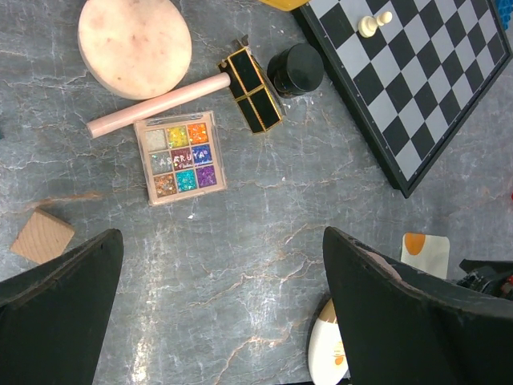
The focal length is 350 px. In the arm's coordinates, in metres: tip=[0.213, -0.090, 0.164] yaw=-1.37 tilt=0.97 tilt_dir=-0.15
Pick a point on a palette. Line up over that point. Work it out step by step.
Palette: at (176, 138)
Where the gripper would land: (139, 216)
Offset right in the picture: about 0.031 m
Offset up in the picture: about 0.066 m
Picture right, in the arm's axes = (cos(yaw), sin(yaw)) = (cos(-1.37), sin(-1.37)) = (0.199, -0.980)
Picture up, in the arm's axes = (-sin(yaw), cos(yaw)) = (0.980, 0.199)
Move = offset right * picture right + offset up * picture up = 0.031 * (0.199, -0.980) + 0.066 * (0.980, 0.199) = (0.071, -0.017) m
New position = tip + move = (0.213, -0.090) + (0.071, -0.017) = (0.284, -0.107) m
Length of the move = sqrt(0.071^2 + (-0.017)^2) = 0.073 m
Already lined up (within 0.02 m)? 0.073 >= 0.02, so no
